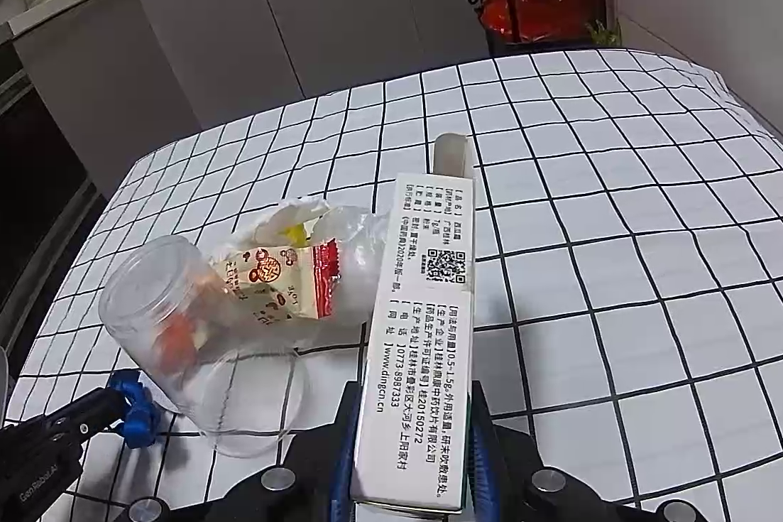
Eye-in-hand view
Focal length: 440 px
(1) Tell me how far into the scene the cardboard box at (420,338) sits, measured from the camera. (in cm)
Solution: 10.7 cm, roughly.
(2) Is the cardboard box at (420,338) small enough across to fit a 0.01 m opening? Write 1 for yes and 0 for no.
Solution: 0
